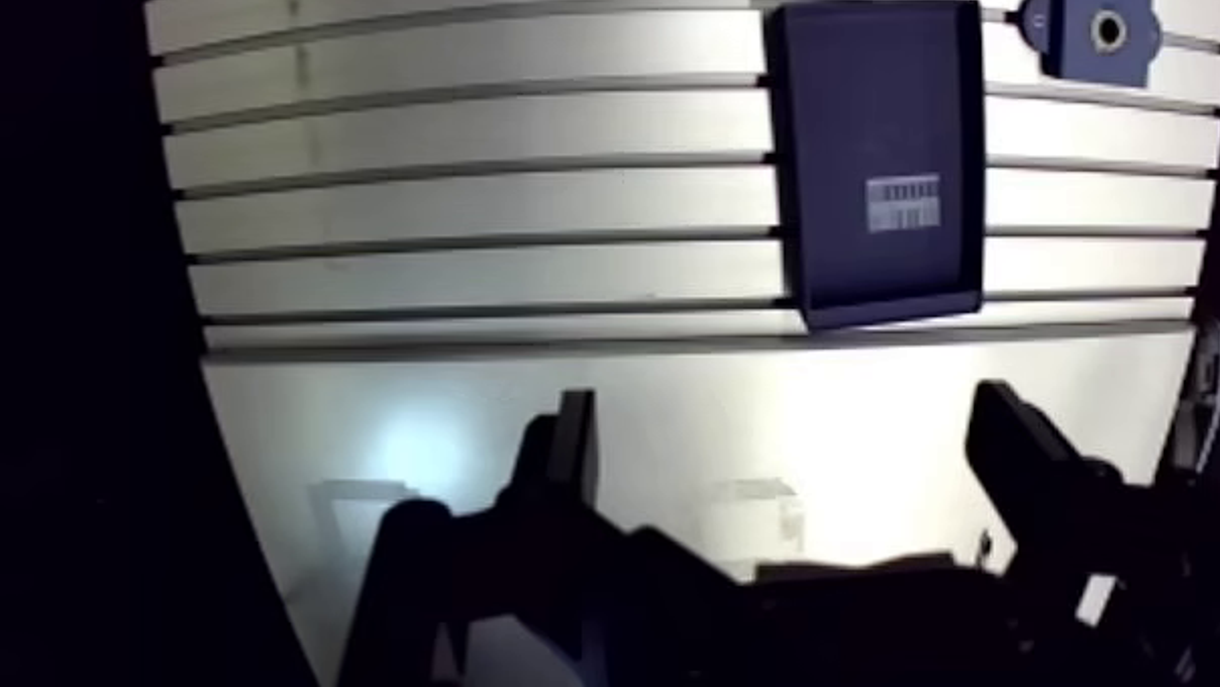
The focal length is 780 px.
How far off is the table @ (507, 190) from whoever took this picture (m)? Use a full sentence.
The estimated depth of the table @ (507, 190) from the camera is 0.491 meters.

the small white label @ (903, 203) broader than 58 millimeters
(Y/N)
N

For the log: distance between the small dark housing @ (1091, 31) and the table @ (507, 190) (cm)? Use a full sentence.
The 3D distance between the small dark housing @ (1091, 31) and the table @ (507, 190) comes to 40.2 centimeters.

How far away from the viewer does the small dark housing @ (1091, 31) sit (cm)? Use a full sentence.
Looking through the camera, the small dark housing @ (1091, 31) is about 42.4 centimeters away.

